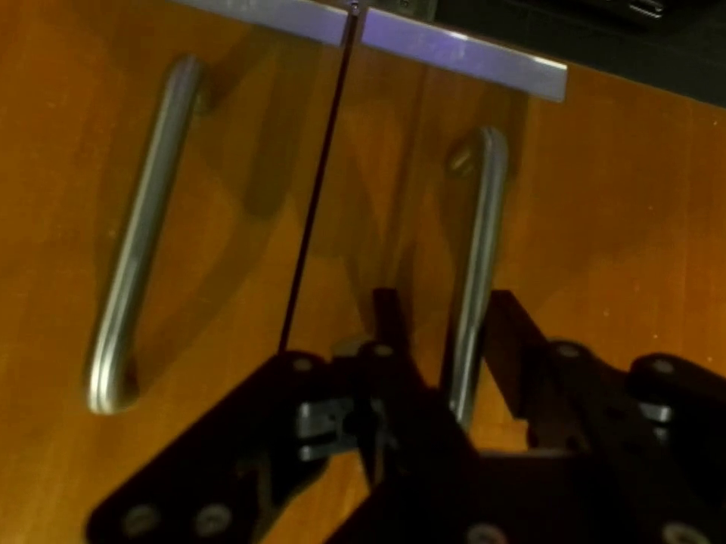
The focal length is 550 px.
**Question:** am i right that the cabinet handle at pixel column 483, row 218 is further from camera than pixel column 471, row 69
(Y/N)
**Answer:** N

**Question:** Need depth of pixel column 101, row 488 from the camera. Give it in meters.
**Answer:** 0.154 meters

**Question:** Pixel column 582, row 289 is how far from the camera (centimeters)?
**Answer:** 19.1 centimeters

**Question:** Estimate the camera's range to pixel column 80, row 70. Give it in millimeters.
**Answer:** 174 millimeters

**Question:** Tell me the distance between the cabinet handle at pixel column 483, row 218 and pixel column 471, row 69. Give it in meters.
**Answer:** 0.073 meters

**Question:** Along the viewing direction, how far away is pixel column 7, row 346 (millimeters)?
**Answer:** 156 millimeters

